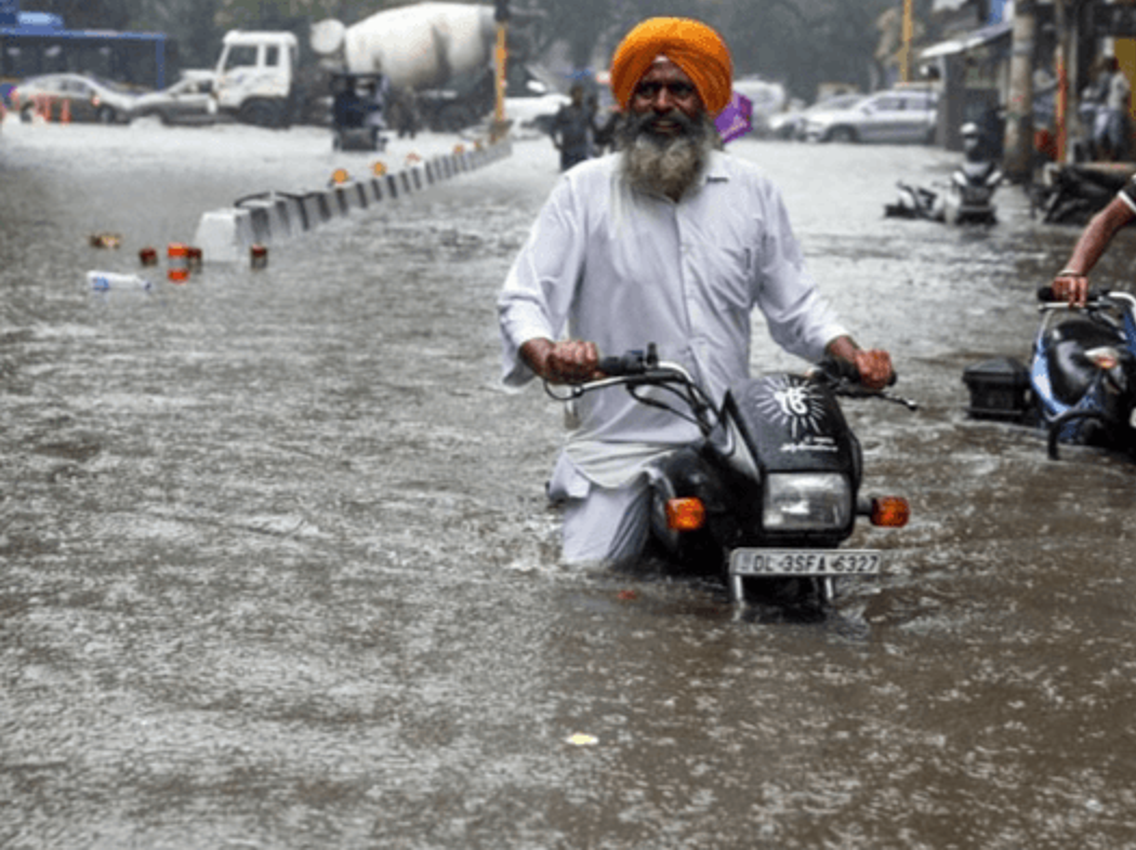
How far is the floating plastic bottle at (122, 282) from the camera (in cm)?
1571.1
